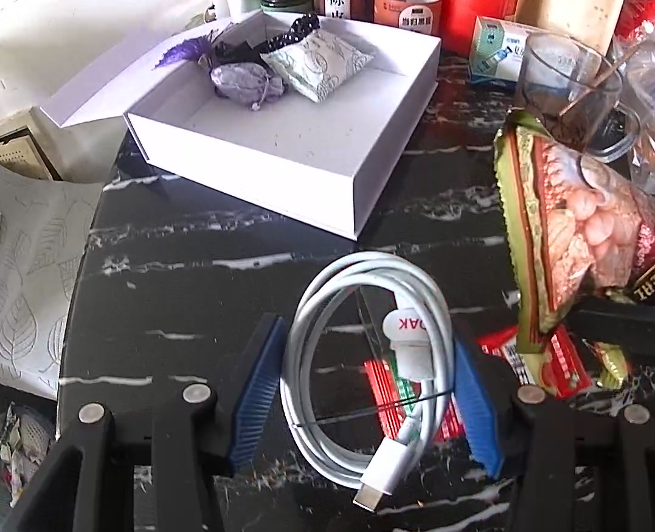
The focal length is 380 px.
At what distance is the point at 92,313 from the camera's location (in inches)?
9.88

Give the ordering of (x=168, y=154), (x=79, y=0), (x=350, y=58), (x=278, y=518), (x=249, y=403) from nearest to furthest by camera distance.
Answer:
(x=249, y=403) → (x=278, y=518) → (x=168, y=154) → (x=350, y=58) → (x=79, y=0)

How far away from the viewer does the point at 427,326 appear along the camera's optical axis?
4.15 inches

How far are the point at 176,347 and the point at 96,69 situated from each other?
459 mm

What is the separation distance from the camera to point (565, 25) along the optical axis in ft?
1.000

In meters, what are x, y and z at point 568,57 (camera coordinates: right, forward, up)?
(0.201, 0.230, 0.171)

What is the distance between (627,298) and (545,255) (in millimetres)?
32

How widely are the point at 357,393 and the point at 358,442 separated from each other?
31 millimetres

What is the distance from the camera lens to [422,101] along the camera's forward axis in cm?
32.0

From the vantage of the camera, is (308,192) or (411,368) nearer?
(411,368)

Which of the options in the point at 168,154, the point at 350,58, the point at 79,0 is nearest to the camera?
the point at 168,154

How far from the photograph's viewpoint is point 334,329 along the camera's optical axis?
9.35 inches

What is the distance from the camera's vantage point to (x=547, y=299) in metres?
0.101

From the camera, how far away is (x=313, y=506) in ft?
0.598

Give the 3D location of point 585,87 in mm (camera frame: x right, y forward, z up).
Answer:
(176, 189, 118)

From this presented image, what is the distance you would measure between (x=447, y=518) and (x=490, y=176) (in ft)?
0.870

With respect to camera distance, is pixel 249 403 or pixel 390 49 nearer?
pixel 249 403

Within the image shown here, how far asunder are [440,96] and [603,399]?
32.5 cm

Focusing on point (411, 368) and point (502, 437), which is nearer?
point (502, 437)

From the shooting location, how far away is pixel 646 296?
83 mm

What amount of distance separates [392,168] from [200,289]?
178mm

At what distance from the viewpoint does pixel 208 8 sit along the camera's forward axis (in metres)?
0.467

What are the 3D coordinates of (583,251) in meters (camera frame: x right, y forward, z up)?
(0.073, 0.089, 0.002)
